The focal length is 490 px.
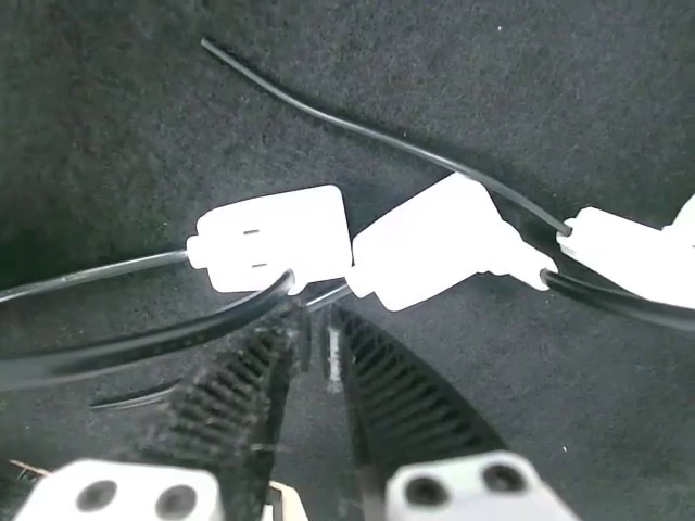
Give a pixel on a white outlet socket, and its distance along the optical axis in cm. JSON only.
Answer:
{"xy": [273, 252], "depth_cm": 16.5}

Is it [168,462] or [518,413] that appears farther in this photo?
[518,413]

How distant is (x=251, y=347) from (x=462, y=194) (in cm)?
8.8

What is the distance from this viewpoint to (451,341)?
0.200 m

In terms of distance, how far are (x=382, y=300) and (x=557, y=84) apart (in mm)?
91

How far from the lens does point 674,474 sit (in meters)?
0.228

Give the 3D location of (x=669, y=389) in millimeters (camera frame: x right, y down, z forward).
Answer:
(139, 57, 209)

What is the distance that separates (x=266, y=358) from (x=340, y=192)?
0.078 metres

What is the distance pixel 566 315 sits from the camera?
19.5 centimetres

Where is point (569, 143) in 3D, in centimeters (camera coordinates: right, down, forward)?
(7.8, -3.7, 16.8)

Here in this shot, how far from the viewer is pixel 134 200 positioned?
0.177 metres

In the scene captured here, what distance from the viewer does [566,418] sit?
0.215 meters

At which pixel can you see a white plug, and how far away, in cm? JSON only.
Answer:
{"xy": [434, 254], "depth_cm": 16.1}

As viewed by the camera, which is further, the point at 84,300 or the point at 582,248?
the point at 84,300

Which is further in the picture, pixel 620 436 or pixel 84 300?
pixel 620 436

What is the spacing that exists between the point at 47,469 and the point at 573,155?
0.260 m

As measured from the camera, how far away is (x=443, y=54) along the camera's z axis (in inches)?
6.21

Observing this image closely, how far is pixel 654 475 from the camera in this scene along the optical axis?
229 millimetres

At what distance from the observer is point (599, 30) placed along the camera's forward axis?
0.155 metres
